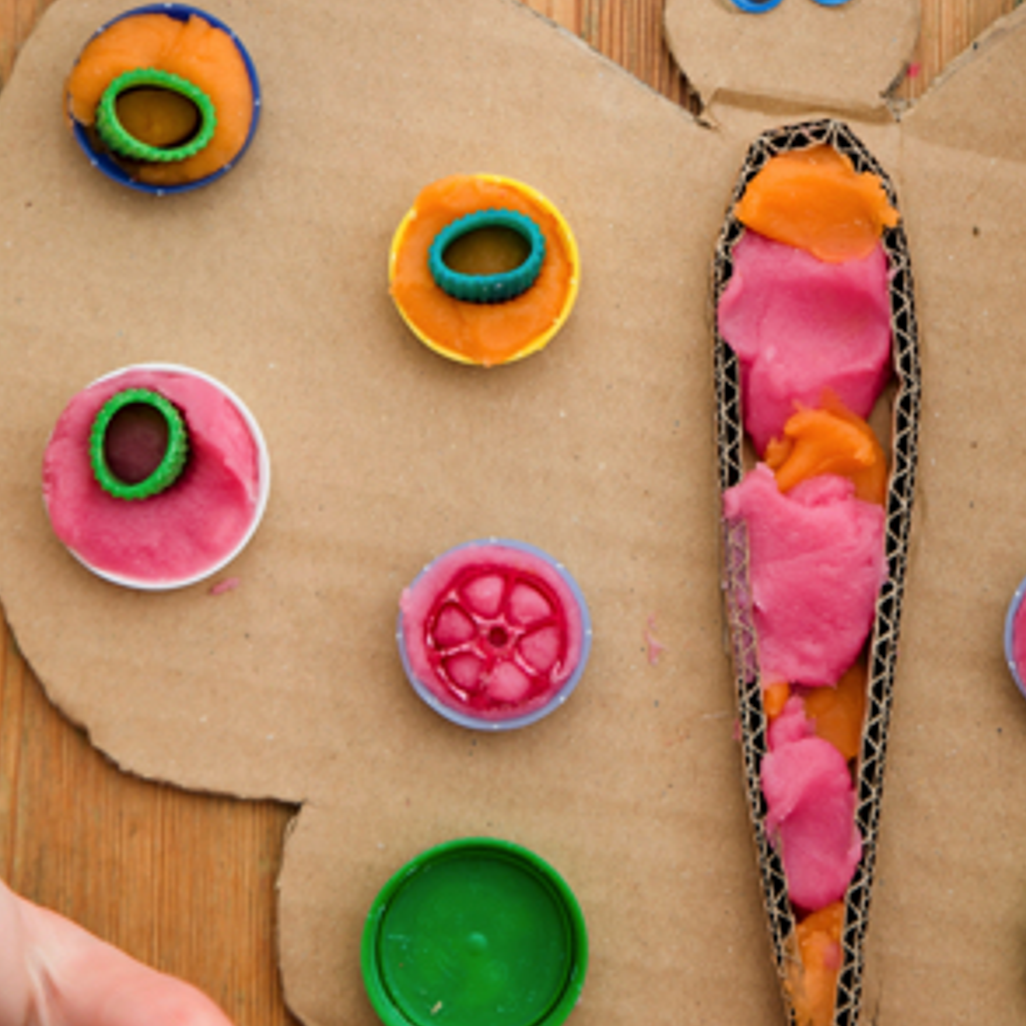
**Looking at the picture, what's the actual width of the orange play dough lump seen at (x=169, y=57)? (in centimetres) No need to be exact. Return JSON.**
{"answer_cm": 3}

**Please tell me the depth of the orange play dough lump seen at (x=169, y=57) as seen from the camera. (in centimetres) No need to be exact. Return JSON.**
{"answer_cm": 33}

